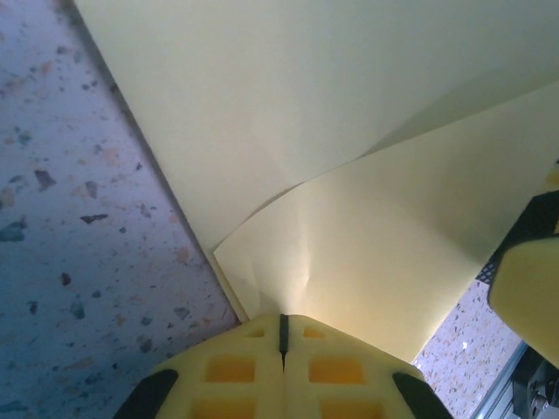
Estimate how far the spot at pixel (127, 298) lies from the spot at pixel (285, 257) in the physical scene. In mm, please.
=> 38 millimeters
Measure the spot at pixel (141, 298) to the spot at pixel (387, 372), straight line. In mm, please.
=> 50 millimeters
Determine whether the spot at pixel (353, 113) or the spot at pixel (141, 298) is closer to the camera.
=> The spot at pixel (141, 298)
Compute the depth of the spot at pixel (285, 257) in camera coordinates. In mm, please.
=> 89 millimeters
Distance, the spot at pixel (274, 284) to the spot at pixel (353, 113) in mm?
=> 51 millimeters
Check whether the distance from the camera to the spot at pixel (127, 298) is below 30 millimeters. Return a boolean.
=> False
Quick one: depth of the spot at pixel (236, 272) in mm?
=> 82 millimeters
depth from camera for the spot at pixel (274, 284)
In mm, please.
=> 89 millimeters
